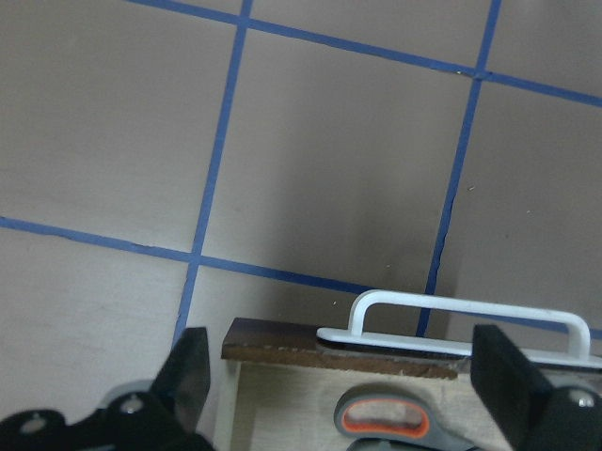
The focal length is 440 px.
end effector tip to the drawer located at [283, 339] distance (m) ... 0.12
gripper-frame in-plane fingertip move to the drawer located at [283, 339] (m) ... left by 0.03, down by 0.05
